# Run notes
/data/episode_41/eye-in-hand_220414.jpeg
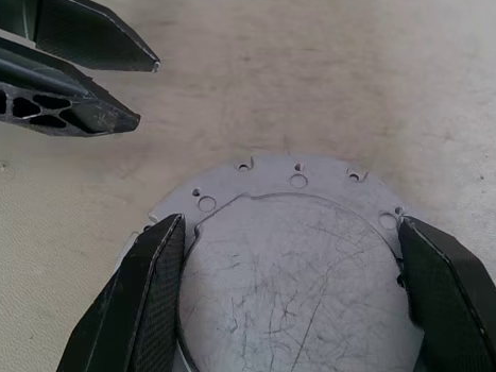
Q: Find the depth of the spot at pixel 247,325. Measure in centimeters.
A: 9.2
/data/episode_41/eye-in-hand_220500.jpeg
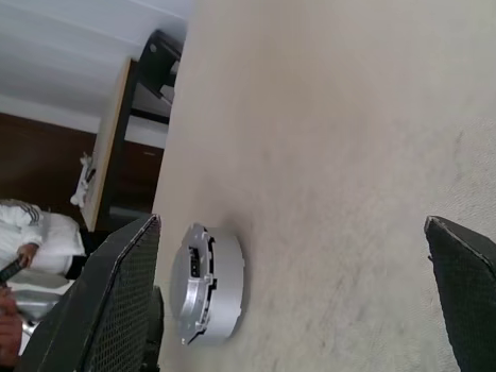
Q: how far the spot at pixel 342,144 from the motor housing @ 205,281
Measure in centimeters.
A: 15.2
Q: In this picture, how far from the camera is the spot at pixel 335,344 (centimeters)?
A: 21.9
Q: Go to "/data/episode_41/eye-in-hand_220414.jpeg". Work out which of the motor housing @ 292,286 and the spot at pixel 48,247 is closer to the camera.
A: motor housing @ 292,286
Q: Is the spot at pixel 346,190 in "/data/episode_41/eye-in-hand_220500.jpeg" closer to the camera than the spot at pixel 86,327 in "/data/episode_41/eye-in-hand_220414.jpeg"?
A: No
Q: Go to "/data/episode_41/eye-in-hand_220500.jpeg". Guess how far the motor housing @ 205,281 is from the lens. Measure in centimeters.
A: 32.2
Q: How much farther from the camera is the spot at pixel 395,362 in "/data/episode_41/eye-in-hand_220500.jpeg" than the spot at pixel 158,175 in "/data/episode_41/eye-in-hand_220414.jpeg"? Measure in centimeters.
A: 3.9
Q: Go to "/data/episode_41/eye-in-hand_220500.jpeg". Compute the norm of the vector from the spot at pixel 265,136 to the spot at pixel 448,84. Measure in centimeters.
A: 17.7
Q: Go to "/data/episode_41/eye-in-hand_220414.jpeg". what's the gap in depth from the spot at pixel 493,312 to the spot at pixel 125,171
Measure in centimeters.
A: 7.5
